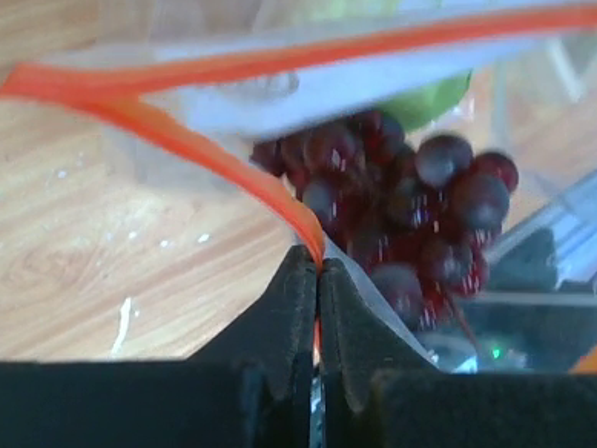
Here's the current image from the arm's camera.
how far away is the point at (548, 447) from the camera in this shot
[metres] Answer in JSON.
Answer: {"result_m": 0.032}
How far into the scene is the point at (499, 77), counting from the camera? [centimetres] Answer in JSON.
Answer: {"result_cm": 51.2}
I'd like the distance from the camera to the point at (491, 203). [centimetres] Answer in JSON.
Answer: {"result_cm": 19.3}
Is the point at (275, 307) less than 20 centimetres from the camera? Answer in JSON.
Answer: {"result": true}
